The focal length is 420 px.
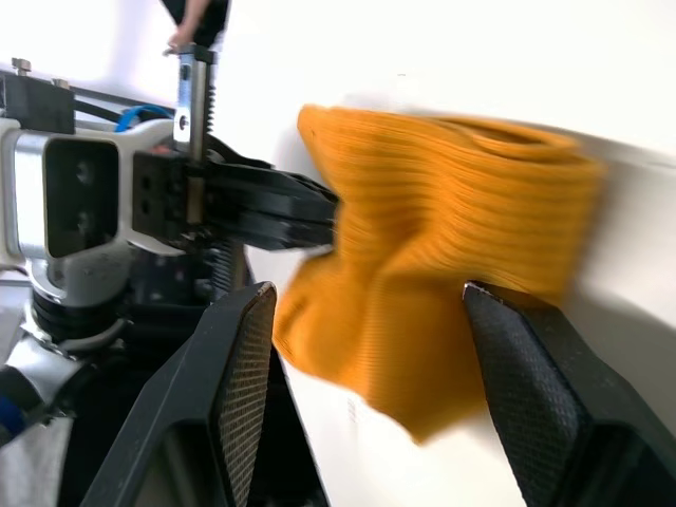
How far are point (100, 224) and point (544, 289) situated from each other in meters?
0.152

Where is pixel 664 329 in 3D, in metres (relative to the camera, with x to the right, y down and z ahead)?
(0.056, 0.013, 0.069)

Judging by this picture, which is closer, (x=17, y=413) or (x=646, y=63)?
(x=646, y=63)

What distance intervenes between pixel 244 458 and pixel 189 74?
0.497ft

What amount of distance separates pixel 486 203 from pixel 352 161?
1.57 inches

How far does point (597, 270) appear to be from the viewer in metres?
0.078

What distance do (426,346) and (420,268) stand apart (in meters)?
0.019

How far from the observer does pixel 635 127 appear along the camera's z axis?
0.252ft

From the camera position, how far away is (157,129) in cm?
17.8

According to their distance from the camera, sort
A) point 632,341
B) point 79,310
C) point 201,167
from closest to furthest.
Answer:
point 632,341
point 201,167
point 79,310

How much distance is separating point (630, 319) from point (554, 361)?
0.064 ft

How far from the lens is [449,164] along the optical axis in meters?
0.087

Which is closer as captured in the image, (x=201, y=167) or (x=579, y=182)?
(x=579, y=182)

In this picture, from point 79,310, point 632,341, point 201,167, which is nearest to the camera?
point 632,341

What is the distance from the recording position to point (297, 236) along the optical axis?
16.1 cm

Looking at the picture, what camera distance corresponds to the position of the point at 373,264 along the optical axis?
4.49 inches

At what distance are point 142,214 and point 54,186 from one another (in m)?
0.038

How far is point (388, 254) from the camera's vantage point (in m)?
0.110

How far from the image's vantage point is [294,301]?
0.159 m

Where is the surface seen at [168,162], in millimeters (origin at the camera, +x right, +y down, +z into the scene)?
(-68, -37, 167)

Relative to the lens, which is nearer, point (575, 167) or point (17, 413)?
point (575, 167)

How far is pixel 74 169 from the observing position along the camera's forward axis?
0.140 metres

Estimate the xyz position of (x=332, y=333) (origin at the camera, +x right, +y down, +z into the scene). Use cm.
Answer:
(-0.1, 2.6, 13.5)
